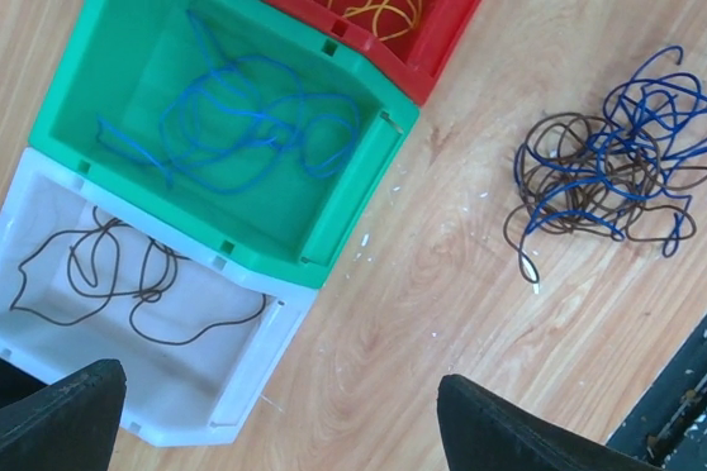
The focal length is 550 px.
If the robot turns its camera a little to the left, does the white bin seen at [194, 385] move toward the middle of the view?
Yes
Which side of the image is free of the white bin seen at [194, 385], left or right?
Right
